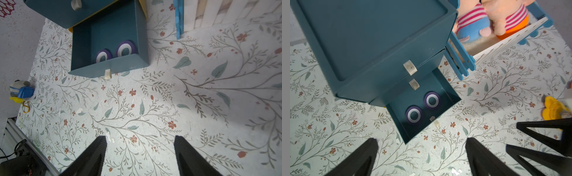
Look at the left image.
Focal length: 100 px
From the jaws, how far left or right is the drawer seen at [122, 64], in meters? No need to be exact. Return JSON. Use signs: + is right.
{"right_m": -0.04}
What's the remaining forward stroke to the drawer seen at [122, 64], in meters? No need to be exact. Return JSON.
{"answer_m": 0.14}
